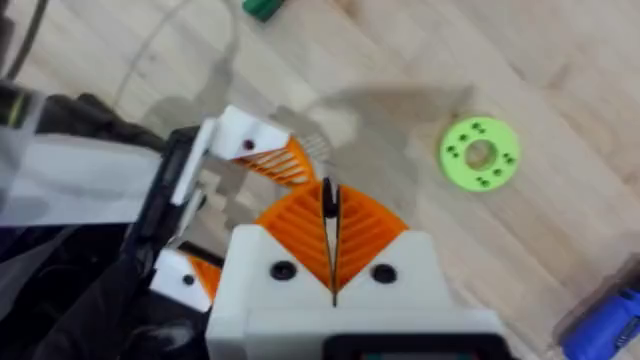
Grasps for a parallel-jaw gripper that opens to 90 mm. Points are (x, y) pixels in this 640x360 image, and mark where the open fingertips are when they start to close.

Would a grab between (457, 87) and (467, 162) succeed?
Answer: No

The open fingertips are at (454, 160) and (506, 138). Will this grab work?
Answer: No

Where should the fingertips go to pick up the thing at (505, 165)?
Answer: [[455, 192], [474, 154]]

